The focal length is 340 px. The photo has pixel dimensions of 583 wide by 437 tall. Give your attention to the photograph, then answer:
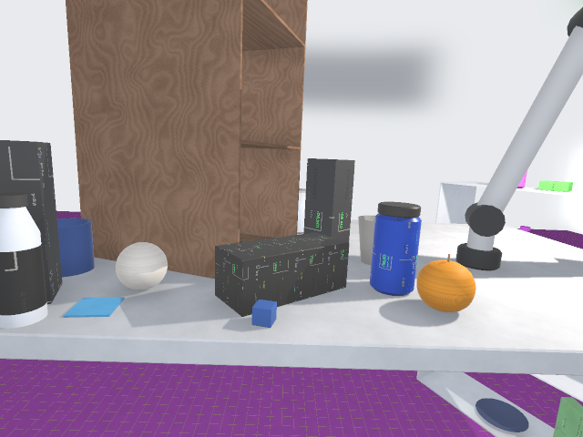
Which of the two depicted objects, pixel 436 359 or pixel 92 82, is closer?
pixel 436 359

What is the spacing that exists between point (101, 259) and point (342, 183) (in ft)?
1.575

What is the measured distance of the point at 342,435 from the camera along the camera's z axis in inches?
46.17

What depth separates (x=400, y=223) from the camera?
0.466 metres

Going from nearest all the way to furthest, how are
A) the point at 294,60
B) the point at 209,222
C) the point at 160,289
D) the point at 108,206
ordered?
the point at 160,289, the point at 209,222, the point at 108,206, the point at 294,60

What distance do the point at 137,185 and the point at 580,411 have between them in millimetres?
1464

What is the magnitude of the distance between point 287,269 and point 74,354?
250 millimetres

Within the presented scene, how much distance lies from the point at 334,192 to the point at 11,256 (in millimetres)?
523

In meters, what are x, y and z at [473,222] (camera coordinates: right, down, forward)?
(0.335, 0.008, 0.622)

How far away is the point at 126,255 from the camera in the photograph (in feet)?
1.467

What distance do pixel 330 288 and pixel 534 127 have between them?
1.475 ft

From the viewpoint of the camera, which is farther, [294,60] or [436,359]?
[294,60]

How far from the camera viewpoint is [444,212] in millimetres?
1378

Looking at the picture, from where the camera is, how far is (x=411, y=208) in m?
0.465

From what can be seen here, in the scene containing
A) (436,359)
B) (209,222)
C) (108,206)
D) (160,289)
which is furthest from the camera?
(108,206)

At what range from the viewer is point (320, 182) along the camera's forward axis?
716 millimetres

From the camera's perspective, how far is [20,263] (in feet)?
1.164

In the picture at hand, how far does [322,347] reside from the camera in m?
0.357

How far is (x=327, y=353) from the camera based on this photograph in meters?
0.359

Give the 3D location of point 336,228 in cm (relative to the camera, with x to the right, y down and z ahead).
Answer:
(9.7, 2.0, 72.2)

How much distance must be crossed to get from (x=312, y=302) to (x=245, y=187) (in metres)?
0.411

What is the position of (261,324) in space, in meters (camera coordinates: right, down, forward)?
(-0.034, 0.121, 0.385)

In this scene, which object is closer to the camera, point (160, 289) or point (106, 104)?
point (160, 289)
